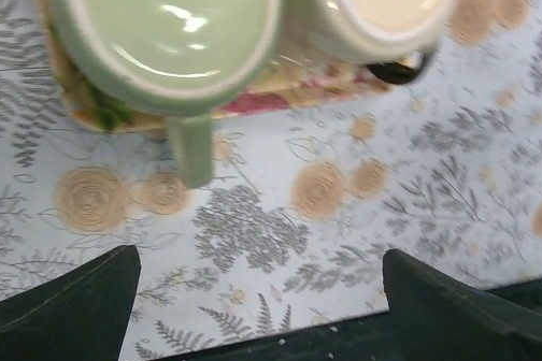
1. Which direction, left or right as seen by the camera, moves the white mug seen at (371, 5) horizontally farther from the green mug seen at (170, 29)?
Right
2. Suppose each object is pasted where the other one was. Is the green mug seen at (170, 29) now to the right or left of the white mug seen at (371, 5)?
Right
